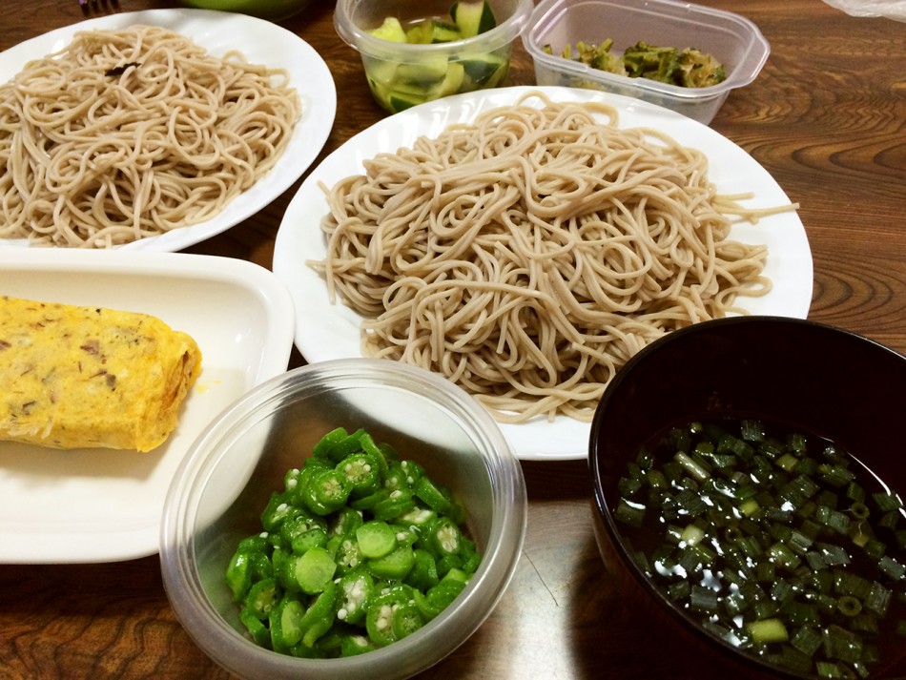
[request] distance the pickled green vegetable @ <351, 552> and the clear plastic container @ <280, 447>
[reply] Approx. 54 mm
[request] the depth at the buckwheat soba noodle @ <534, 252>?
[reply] Approx. 364 mm
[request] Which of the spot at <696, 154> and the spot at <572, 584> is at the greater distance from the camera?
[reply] The spot at <696, 154>
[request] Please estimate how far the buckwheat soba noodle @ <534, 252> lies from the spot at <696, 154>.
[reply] Approx. 113 mm
